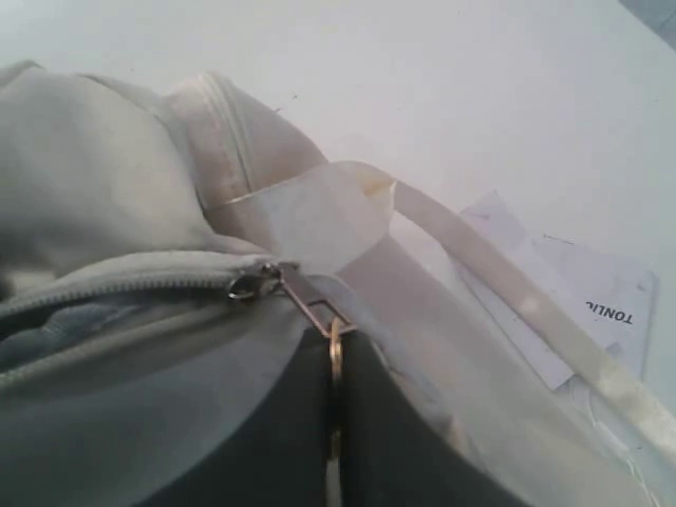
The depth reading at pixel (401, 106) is 0.347 meters.
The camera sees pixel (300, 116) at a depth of 0.344 meters.
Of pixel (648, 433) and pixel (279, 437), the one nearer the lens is pixel (279, 437).
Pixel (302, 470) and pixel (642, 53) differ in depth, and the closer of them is pixel (302, 470).
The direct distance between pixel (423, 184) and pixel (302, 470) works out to 0.274 meters.
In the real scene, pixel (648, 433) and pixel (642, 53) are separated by 0.249 meters, point to point.
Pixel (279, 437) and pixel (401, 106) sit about 0.300 meters from each other.
